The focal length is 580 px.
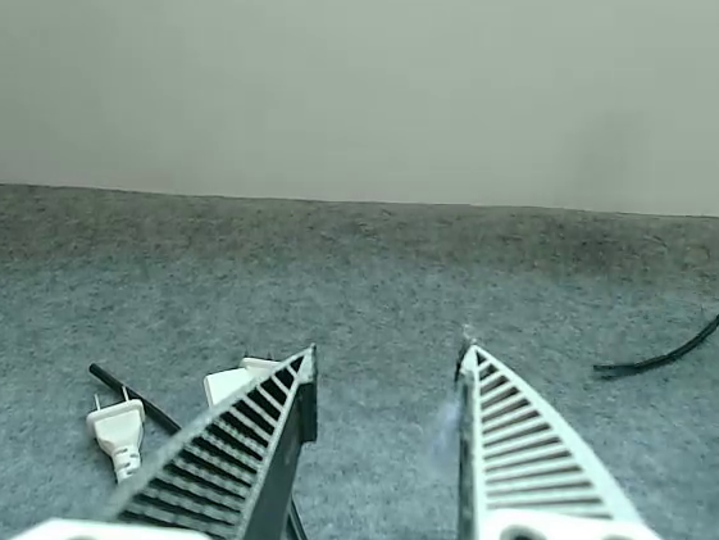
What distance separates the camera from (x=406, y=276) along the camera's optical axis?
1.252 ft

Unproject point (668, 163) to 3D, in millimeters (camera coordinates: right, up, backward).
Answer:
(243, 84, -463)

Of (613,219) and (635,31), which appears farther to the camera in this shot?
(613,219)

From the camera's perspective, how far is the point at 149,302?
338mm

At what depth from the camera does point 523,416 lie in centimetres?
10.8

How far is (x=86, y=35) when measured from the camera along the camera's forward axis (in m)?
0.398

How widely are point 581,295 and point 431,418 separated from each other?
157mm

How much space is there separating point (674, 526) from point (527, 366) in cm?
10.1

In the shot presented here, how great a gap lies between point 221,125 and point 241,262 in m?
0.121

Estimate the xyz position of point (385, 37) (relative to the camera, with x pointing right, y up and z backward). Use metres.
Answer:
(0.018, 0.161, -0.406)

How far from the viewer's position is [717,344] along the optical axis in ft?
1.142

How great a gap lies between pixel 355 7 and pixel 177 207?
0.630 feet

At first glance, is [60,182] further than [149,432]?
Yes

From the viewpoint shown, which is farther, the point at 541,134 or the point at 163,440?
the point at 541,134

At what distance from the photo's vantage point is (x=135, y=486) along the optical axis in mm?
88

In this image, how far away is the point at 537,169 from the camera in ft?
1.524

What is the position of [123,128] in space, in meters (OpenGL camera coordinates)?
(-0.178, 0.106, -0.435)

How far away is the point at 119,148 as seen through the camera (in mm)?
443

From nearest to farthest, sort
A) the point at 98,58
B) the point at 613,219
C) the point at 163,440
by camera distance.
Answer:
the point at 163,440 → the point at 98,58 → the point at 613,219

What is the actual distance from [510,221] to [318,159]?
0.158 meters

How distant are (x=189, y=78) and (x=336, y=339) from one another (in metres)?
0.228

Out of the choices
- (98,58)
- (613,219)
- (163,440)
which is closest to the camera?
(163,440)

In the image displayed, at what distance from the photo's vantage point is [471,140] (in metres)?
0.450
